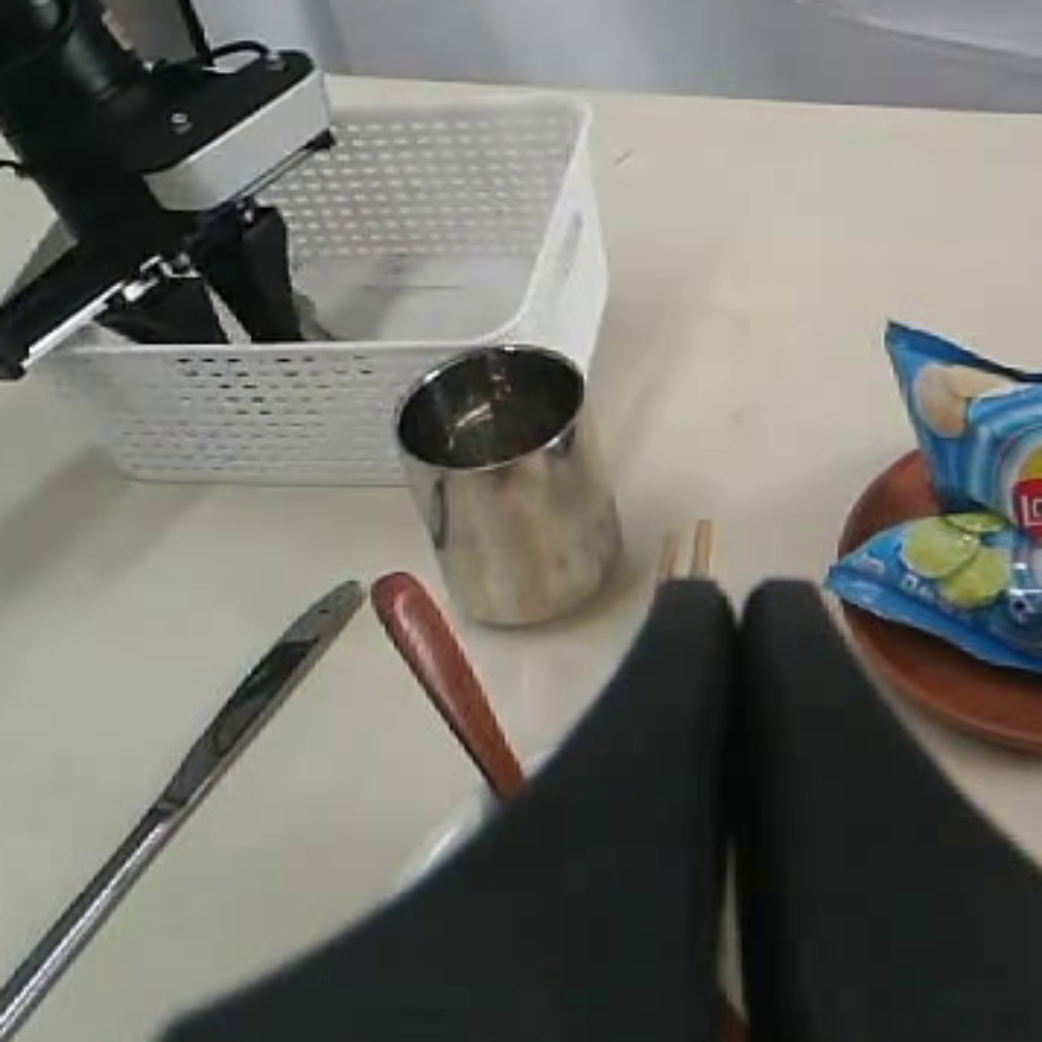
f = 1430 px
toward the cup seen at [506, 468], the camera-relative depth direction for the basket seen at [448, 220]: closer
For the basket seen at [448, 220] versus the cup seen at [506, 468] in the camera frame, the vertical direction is up.
